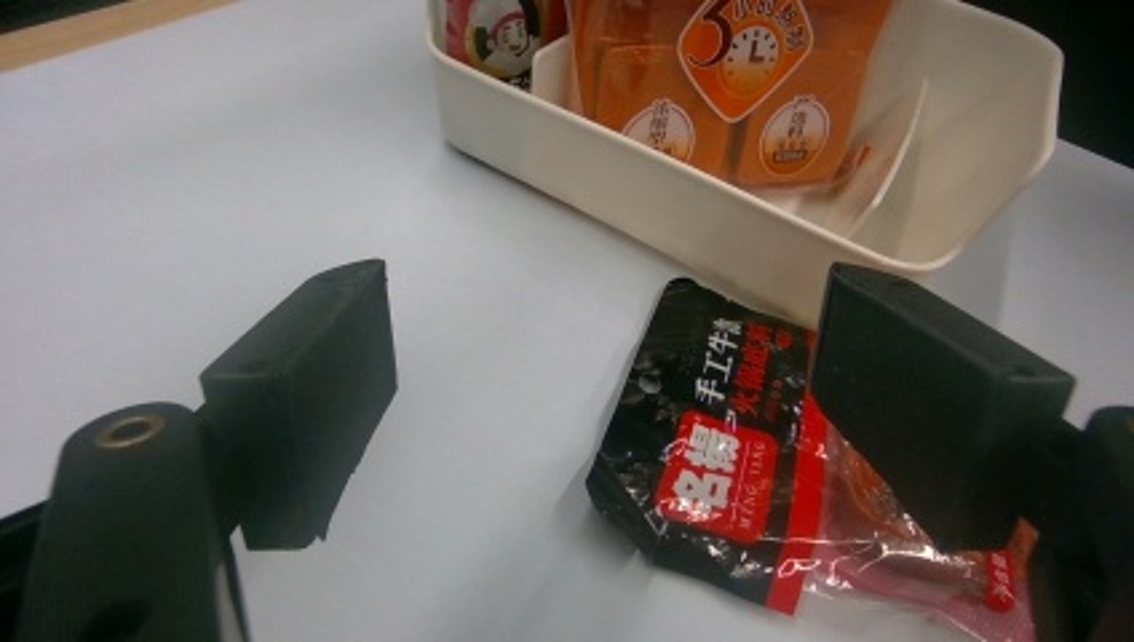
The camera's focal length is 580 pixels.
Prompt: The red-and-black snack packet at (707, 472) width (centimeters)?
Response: about 6.9 cm

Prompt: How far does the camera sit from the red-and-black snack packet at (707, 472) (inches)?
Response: about 7.2 in

